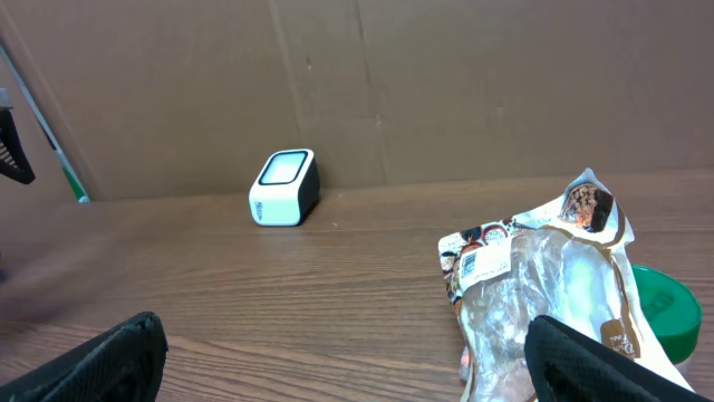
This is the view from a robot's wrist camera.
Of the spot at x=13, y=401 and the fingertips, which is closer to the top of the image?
The fingertips are nearer the top of the image than the spot at x=13, y=401.
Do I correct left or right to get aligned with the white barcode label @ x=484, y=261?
Easy: right.
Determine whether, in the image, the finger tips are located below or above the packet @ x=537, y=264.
The finger tips appear below the packet @ x=537, y=264 in the image.
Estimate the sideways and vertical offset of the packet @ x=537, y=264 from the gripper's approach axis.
To line the gripper up with the packet @ x=537, y=264 in its own frame, it should move 0.120 meters to the right and 0.066 meters down.
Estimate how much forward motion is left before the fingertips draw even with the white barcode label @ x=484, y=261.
Looks like 0.154 meters.
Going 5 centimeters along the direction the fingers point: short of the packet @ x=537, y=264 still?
yep
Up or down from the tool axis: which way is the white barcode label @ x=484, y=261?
To aim directly at the white barcode label @ x=484, y=261, the end effector must shift, in its own frame, down.
